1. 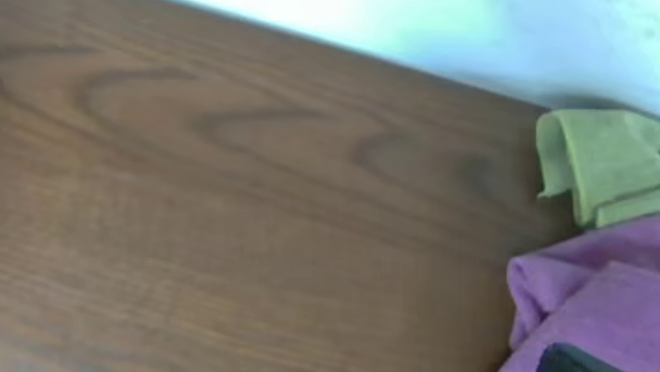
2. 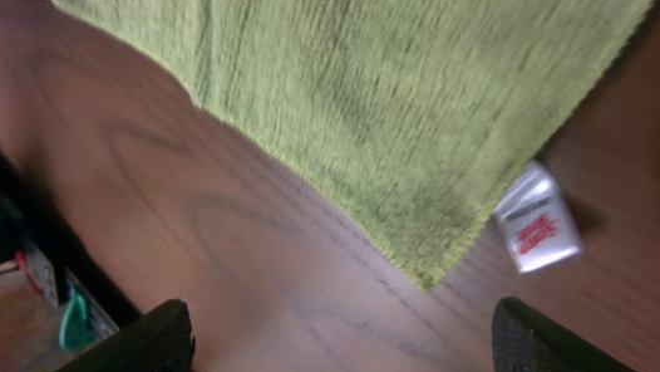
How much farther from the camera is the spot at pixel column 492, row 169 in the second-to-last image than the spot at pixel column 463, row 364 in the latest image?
37.2 centimetres

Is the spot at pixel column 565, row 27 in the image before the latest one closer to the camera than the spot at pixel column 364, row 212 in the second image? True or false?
False

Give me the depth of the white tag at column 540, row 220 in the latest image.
About 12.9 centimetres

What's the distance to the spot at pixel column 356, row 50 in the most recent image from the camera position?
About 15.1 centimetres

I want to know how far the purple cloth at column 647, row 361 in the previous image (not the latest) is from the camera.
About 43.7 centimetres

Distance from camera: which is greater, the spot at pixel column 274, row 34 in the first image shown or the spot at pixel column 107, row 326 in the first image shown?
The spot at pixel column 274, row 34 in the first image shown

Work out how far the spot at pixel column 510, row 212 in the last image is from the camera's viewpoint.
About 13.4 centimetres

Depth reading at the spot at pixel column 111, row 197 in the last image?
About 32.0 centimetres

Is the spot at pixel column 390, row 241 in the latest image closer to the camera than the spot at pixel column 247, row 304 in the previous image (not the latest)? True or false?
True

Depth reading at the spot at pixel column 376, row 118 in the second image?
About 15.5 centimetres

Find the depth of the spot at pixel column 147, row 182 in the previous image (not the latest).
About 46.6 centimetres

